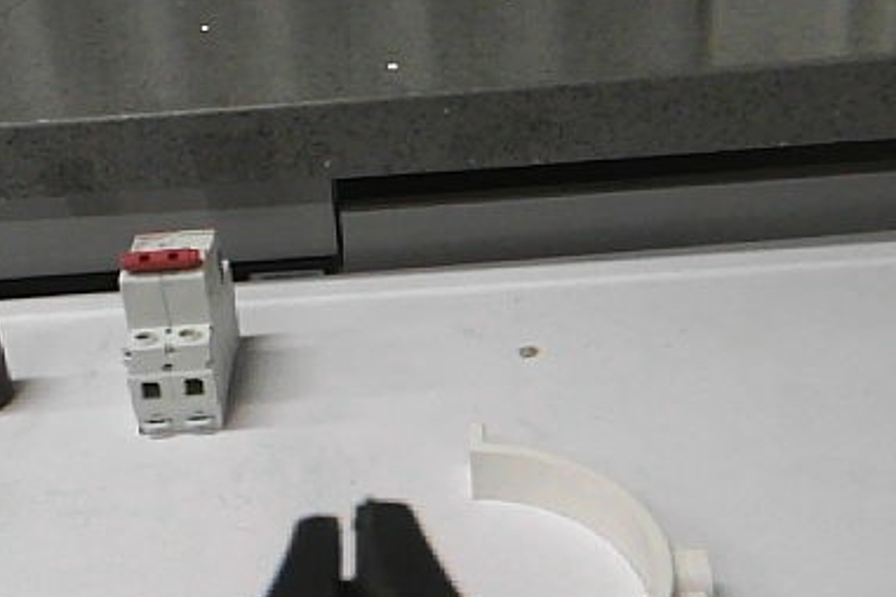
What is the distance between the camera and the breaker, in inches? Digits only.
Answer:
18.2
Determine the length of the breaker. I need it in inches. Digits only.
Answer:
3.3
